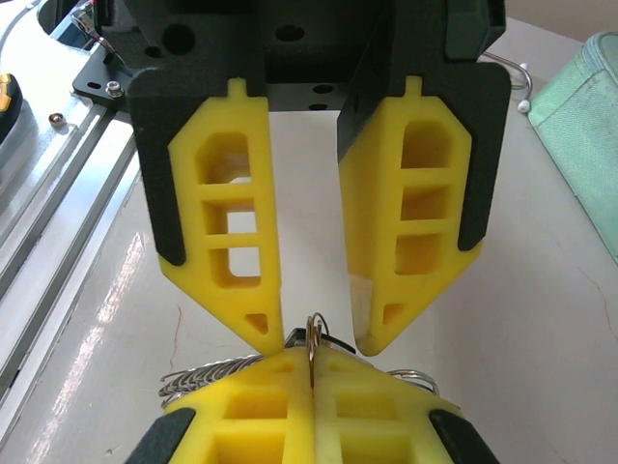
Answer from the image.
How far is the point at (483, 339) away from the point at (370, 255) (centimeters)? Answer: 24.6 cm.
Which has the larger distance to the camera, the point at (207, 240) or the point at (483, 339)? Answer: The point at (483, 339).
Depth of the point at (315, 123) from the viewer (centimeters)? Answer: 35.8 cm.
